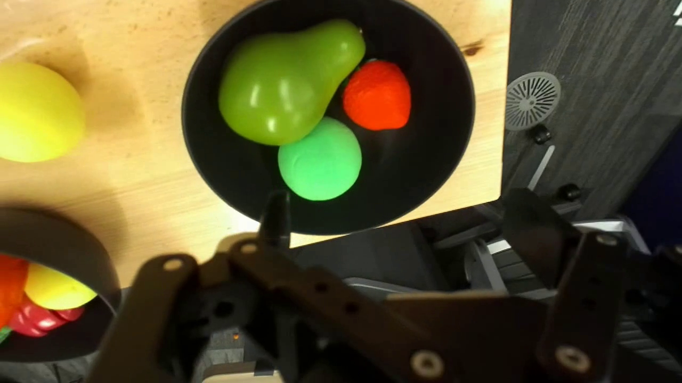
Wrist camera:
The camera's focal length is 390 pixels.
**Question:** If a robot used the ridged red toy seen at (40, 317)'s position as its estimate of where the paler green ball is, which way would that estimate be off in the image, right or left?
**Answer:** left

**Question:** A horizontal line sweeps up the photo from the bottom edge. Which of the yellow toy seen at (58, 286) or the green pear does it touch first?
**Answer:** the yellow toy

**Question:** If the image were rotated 180 degrees, which side of the green pear would the ridged red toy seen at (40, 317) be on, left or right?
**Answer:** right

**Question:** A cursor meant for the yellow toy seen at (58, 286) was placed on the paler green ball by mistake. Which direction, as seen in this photo, corrects it: right or left?
**Answer:** left

**Question:** If this photo were mirrored left to right, would the yellow toy seen at (58, 286) end up on the right half?
**Answer:** yes

